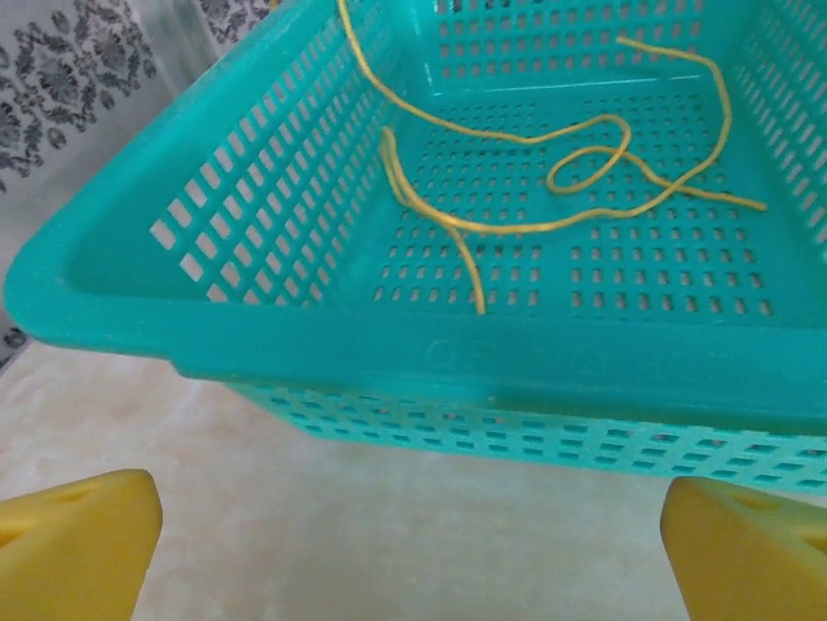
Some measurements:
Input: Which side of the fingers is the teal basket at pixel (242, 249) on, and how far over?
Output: 0.062 meters to the left
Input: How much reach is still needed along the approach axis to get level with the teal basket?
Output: 0.112 meters
